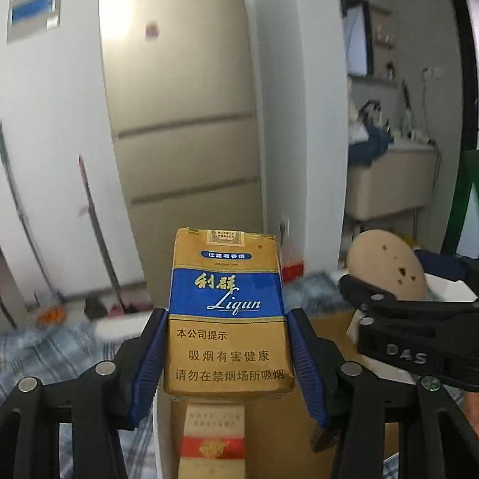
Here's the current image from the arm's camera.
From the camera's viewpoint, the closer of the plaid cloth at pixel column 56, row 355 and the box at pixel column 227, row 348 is the box.
